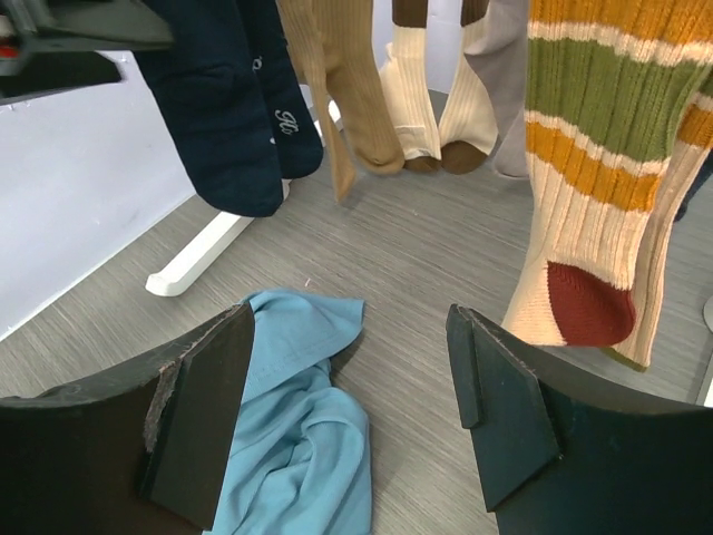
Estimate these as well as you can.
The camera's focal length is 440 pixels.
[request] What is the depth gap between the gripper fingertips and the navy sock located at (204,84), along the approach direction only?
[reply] Around 0.214 metres to go.
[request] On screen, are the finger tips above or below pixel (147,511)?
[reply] The finger tips appear above pixel (147,511) in the image.
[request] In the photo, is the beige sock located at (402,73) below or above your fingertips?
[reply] In the photo, the beige sock located at (402,73) is above the fingertips.
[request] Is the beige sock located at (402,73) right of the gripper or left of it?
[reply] Going by the photo, right.
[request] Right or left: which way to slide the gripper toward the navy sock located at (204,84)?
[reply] Left, that's it.
